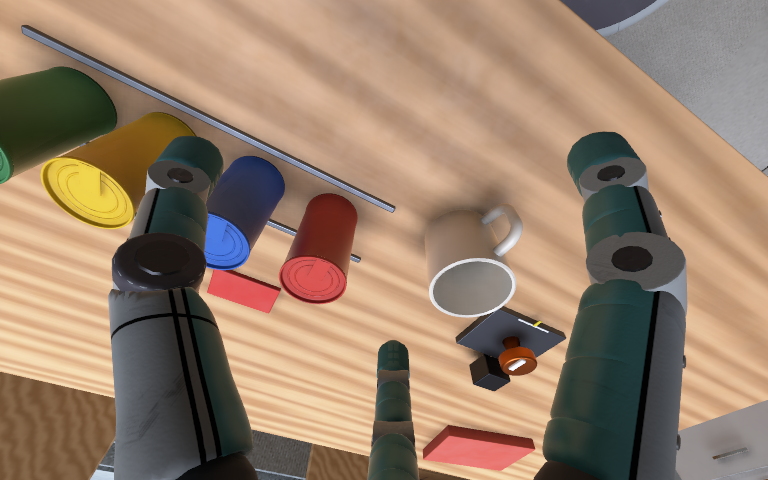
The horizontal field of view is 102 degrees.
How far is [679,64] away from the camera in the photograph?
2.987 ft

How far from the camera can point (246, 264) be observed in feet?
1.394

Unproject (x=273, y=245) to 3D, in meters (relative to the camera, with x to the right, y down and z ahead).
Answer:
(-0.142, 0.007, 0.403)

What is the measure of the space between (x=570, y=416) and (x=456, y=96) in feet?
0.954

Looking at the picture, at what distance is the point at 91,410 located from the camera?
1004mm

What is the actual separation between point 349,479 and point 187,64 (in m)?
1.448

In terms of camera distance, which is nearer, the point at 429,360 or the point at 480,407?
the point at 429,360

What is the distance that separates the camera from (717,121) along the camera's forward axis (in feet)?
3.296

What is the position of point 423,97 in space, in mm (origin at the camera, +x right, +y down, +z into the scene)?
(36, -132, 289)

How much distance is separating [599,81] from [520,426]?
722 millimetres

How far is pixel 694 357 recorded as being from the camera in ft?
1.736

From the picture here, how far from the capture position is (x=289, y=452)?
2.069 metres

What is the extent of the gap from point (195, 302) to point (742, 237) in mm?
564

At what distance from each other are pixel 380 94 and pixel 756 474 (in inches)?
99.58

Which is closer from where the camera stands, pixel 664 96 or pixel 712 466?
pixel 664 96

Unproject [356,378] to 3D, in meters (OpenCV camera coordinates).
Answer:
(-0.053, 0.266, 0.601)

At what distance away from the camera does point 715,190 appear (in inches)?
13.34

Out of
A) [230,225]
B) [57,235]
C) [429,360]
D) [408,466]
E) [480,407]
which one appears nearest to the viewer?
[408,466]

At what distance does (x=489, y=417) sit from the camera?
2.257 ft

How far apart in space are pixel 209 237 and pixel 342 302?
24.3 centimetres

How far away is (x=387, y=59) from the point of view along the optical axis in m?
0.271

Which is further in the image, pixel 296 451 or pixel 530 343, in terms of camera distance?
pixel 296 451

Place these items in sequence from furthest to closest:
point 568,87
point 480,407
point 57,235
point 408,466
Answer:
point 480,407 > point 57,235 > point 568,87 > point 408,466
